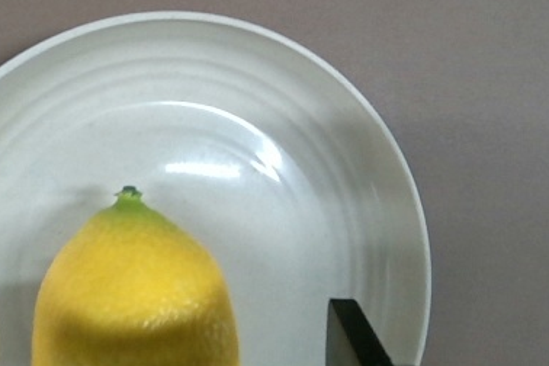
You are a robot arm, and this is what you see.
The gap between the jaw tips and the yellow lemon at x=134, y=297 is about 1.8 centimeters.
